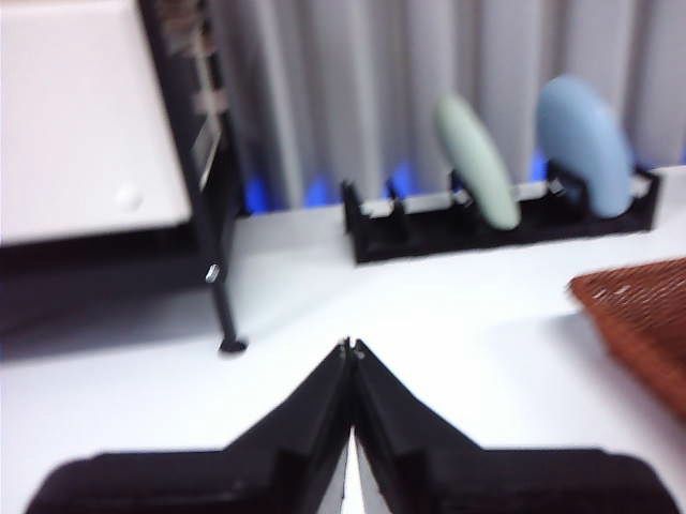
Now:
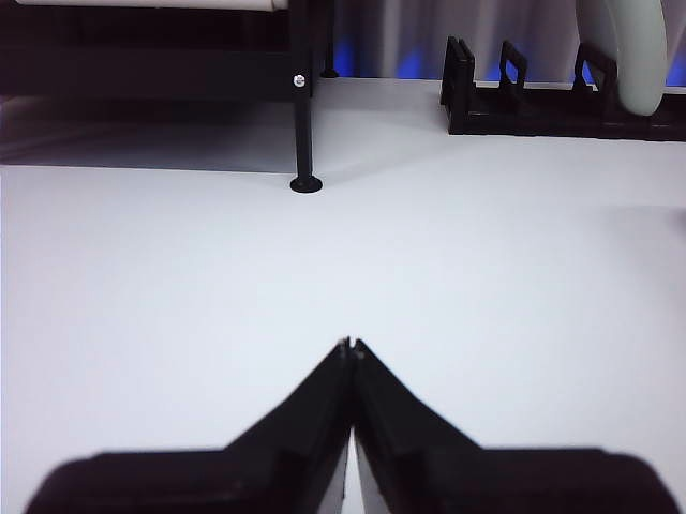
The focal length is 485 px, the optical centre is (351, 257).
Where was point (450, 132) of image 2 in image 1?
[356, 261]
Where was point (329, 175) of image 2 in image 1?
[253, 331]
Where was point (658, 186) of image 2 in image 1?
[527, 294]
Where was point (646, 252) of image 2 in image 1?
[520, 365]
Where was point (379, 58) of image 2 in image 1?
[287, 189]
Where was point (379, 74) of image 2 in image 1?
[290, 203]
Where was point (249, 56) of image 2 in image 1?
[165, 263]
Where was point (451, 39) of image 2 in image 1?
[344, 184]
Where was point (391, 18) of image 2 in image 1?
[291, 161]
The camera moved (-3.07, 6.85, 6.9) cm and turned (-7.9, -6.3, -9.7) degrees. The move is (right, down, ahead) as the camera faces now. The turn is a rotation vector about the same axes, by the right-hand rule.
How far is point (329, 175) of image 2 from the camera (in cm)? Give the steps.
In image 1: (253, 331)
Lens distortion: small
Without the rotation = (253, 331) rotated by (7.9, 6.3, 9.7) degrees = (303, 251)
Disparity in y = 251 - 175 = 76 px
Pixels from centre = 251 - 257 = -6 px
Depth = (focal length * move down - pixels from centre * move ahead) / disparity = (485 * 6.85 - (-6) * 6.9) / 76 = (3322.25 - (-41.4)) / 76 = 3363.65 / 76 = 44.3 cm
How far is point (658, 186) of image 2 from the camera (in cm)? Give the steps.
In image 1: (527, 294)
Lens distortion: small
Without the rotation = (527, 294) rotated by (7.9, 6.3, 9.7) degrees = (585, 262)
Disparity in y = 262 - 186 = 76 px
Pixels from centre = 262 - 257 = 5 px
Depth = (focal length * move down - pixels from centre * move ahead) / disparity = (485 * 6.85 - 5 * 6.9) / 76 = (3322.25 - 34.5) / 76 = 3287.75 / 76 = 43.3 cm
